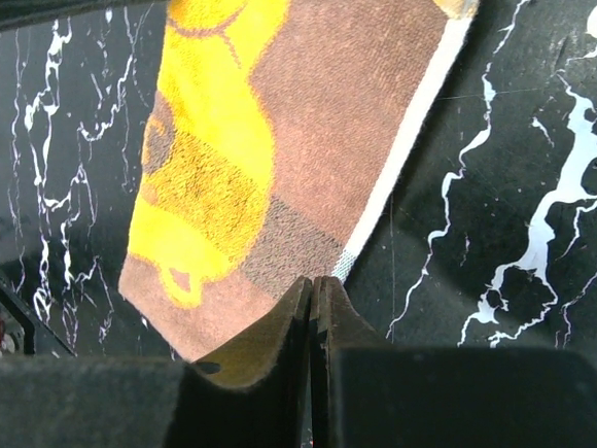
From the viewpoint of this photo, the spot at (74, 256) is 362 millimetres away.
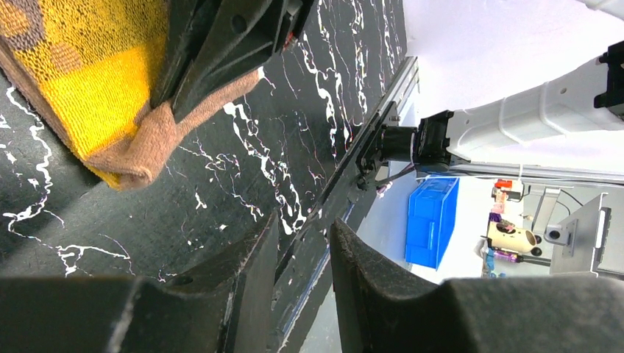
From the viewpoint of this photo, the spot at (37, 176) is 155 millimetres away.
